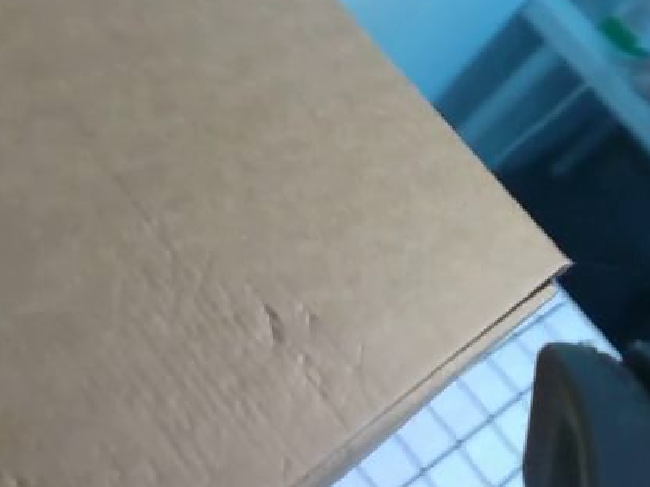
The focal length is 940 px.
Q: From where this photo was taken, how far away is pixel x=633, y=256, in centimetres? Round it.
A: 205 centimetres.
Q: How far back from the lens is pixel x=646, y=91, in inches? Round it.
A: 52 inches.
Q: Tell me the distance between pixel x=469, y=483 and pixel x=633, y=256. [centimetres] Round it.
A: 150 centimetres.
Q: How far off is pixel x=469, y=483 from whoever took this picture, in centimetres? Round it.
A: 66 centimetres.
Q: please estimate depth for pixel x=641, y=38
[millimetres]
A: 1331 millimetres.
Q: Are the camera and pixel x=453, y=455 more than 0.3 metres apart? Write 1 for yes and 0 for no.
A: 1
